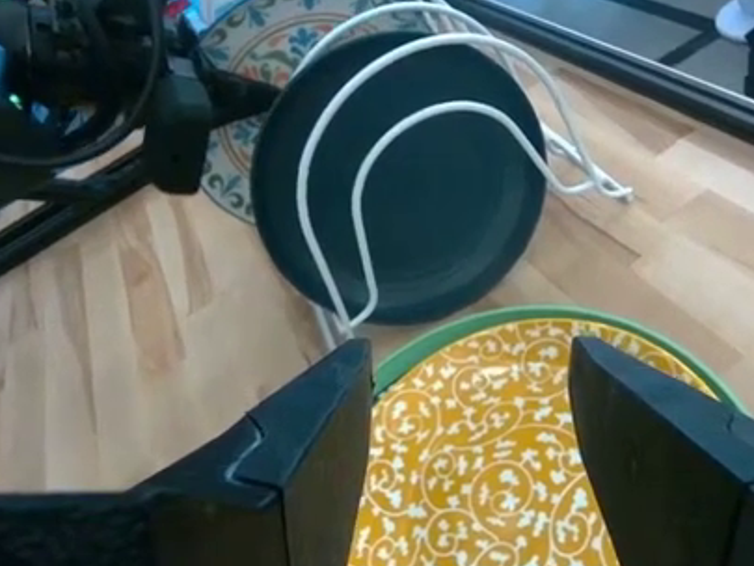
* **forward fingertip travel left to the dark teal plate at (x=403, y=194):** 287 mm
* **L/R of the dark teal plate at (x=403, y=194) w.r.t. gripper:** left
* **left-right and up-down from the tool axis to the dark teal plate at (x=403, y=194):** 32 mm left, then 42 mm down
